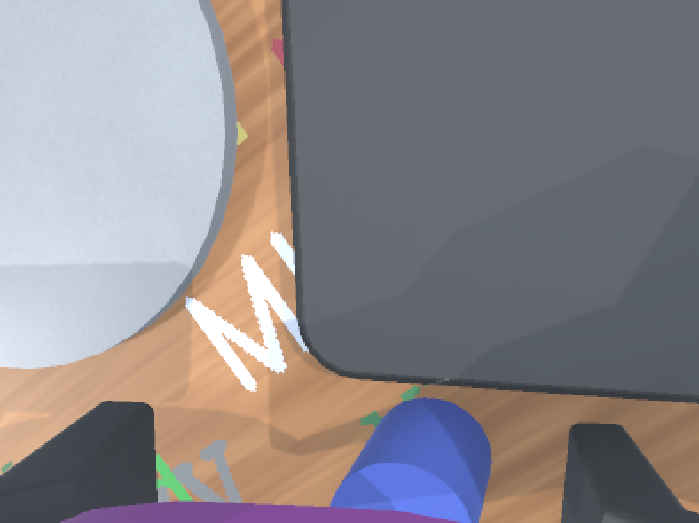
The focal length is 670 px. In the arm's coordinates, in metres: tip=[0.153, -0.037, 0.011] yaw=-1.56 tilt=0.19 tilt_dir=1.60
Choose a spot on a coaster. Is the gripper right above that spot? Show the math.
Coaster: pixel (36, 100)
Spot straight below the gripper: (374, 452)
Offset right in the picture ≈ -0.058 m
Offset up in the picture ≈ 0.056 m
Picture right, in the arm's axes = (cos(yaw), sin(yaw)) = (cos(-1.56), sin(-1.56)) = (0.011, -1.000)
Picture up, in the arm's axes = (-sin(yaw), cos(yaw)) = (1.000, 0.011)
Move = offset right · picture right + offset up · picture up = -0.058 · (0.011, -1.000) + 0.056 · (1.000, 0.011) = (0.055, 0.059) m
Goal = tip + move = (0.153, -0.037) + (0.055, 0.059) = (0.208, 0.022) m
Distance to move = √(0.055² + 0.059²) = 0.081 m
Lined up (within 0.02 m)? 0.081 ≥ 0.02, so no
